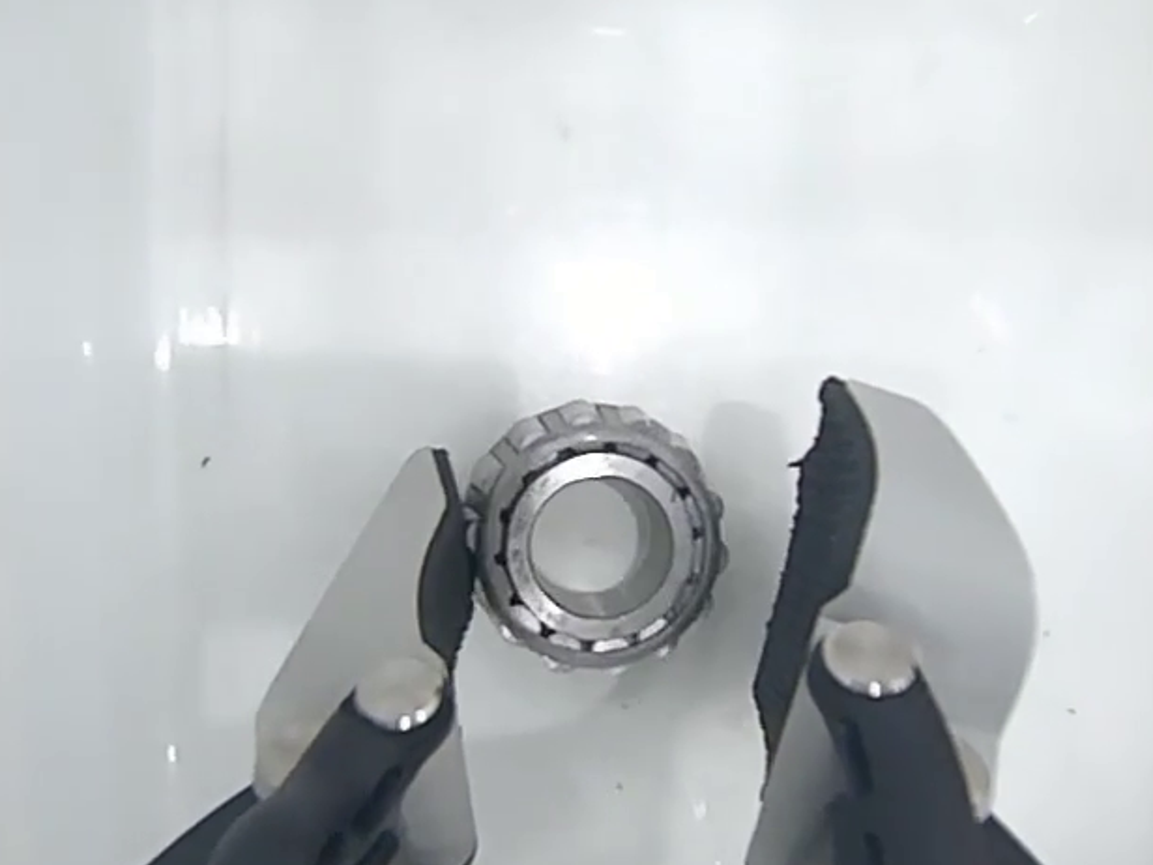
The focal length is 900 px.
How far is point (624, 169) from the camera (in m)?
0.13
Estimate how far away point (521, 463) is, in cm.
11.9
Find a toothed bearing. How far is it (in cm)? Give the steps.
Location: (599, 538)
Opposite edges: (583, 400), (614, 666)
Apparent size = √((614 - 583)² + (666 - 400)²) = 268 px
Actual size ≈ 3.6 cm
Depth = focal length · actual size / apparent size = 900 · 3.6 / 268 = 12.1 cm
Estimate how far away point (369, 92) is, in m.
0.13
